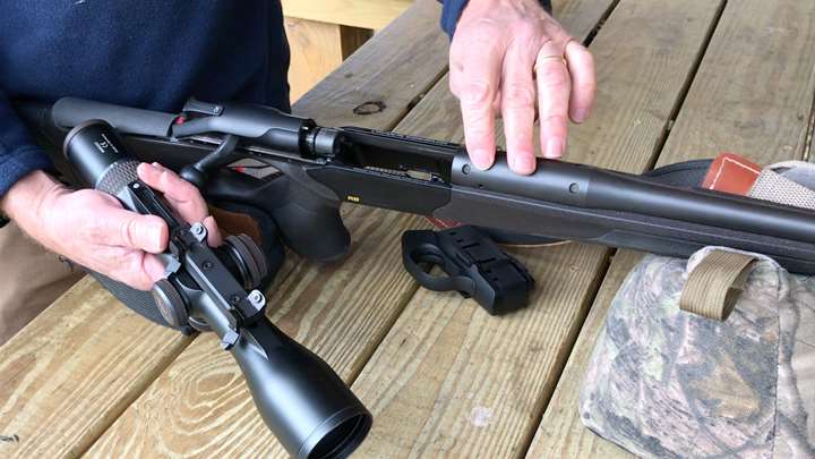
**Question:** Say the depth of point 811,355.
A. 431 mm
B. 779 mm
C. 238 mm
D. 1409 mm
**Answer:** B

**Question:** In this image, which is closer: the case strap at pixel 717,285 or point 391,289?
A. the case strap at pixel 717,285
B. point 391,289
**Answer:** A

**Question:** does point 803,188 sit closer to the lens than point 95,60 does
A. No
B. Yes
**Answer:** B

